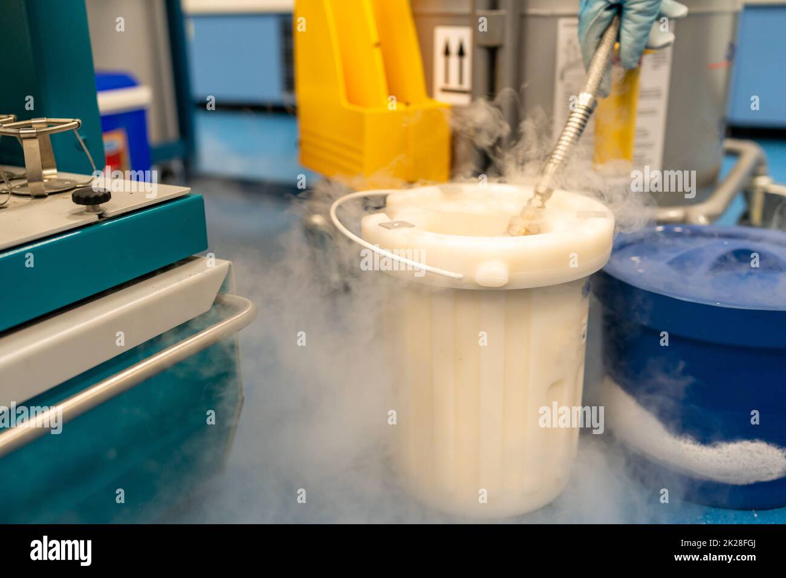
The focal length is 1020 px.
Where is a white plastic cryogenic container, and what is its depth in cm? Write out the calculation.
Position in the image: (485, 340)
Edge pixels: (485, 186), (487, 514)
Span in the image = sqrt((487 - 485)**2 + (514 - 186)**2) = 328 px
Actual span ~ 32.3 cm
Distance from the camera = focal length * actual span / span in the image = 1020 * 32.3 / 328 = 100.4 cm
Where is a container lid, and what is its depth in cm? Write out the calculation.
Position in the image: (483, 237)
Edge pixels: (361, 227), (610, 241)
Span in the image = sqrt((610 - 361)**2 + (241 - 227)**2) = 249 px
Actual span ~ 24.0 cm
Distance from the camera = focal length * actual span / span in the image = 1020 * 24.0 / 249 = 98.3 cm
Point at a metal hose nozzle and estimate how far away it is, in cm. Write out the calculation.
Position in the image: (570, 129)
Edge pixels: (519, 234), (618, 16)
Span in the image = sqrt((618 - 519)**2 + (234 - 16)**2) = 239 px
Actual span ~ 25.1 cm
Distance from the camera = focal length * actual span / span in the image = 1020 * 25.1 / 239 = 107.1 cm
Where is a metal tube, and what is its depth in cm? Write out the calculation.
Position in the image: (724, 188)
Edge pixels: (665, 222), (762, 150)
Span in the image = sqrt((762 - 665)**2 + (222 - 150)**2) = 121 px
Actual span ~ 17.8 cm
Distance from the camera = focal length * actual span / span in the image = 1020 * 17.8 / 121 = 150.0 cm
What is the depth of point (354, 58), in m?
1.349
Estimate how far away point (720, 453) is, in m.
1.044
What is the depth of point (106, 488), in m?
0.924
